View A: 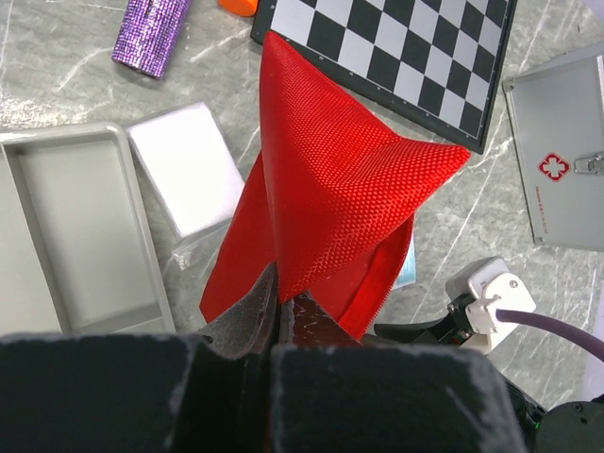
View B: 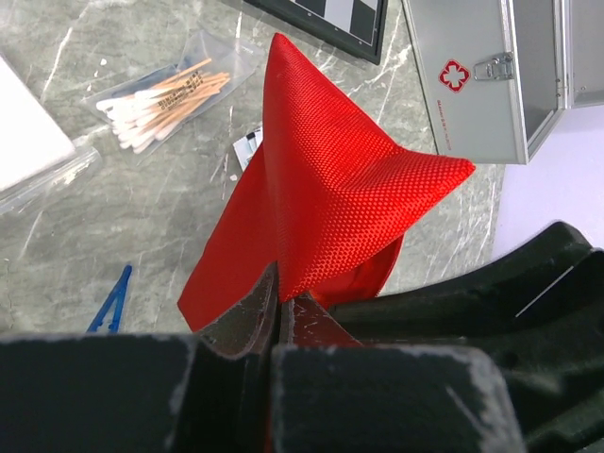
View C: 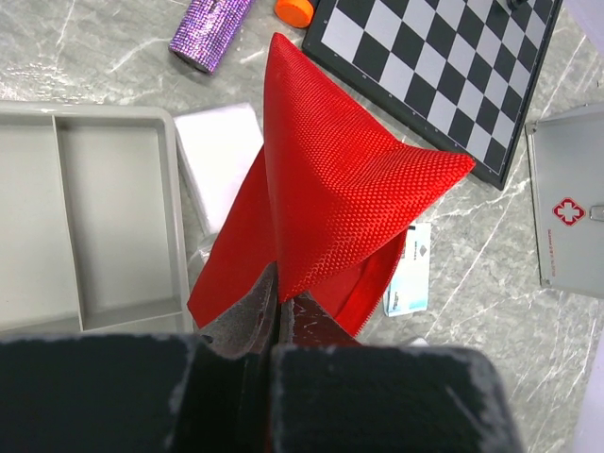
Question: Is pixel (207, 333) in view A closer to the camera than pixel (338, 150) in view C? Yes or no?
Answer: Yes.

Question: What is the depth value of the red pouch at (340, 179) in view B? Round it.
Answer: Approximately 4 inches.

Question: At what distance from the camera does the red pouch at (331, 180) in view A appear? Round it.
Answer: Approximately 4 inches.

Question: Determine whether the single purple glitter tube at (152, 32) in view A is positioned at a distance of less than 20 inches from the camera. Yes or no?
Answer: Yes.

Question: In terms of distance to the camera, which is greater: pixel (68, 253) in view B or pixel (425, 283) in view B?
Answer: Pixel (425, 283) in view B.

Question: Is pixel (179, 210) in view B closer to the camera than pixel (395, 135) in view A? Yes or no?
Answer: No.

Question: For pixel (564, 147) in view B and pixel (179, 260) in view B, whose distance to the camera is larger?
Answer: Pixel (564, 147) in view B.

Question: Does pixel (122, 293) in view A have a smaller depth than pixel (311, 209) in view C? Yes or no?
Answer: No.

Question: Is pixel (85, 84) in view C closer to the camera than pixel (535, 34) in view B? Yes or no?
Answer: Yes.

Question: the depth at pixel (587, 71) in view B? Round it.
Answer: Approximately 20 inches.

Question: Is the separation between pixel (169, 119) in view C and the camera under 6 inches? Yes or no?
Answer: No.

